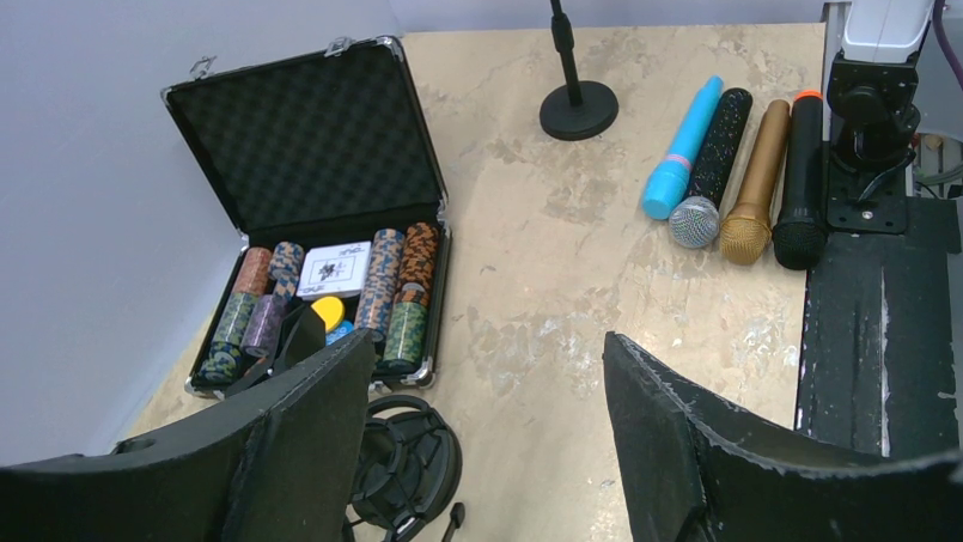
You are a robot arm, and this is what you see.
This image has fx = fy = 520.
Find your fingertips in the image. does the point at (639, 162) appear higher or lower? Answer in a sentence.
The point at (639, 162) is higher in the image.
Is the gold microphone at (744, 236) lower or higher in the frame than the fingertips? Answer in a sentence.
The gold microphone at (744, 236) is higher in the frame.
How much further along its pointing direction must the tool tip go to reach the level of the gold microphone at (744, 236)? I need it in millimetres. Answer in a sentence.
Looking down the gripper's axis, the fingertips are behind the gold microphone at (744, 236) by 273 millimetres.
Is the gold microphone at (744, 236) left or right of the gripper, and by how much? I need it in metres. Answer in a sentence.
The side-to-side move that centers the gripper on the gold microphone at (744, 236) is 0.236 metres to the right.
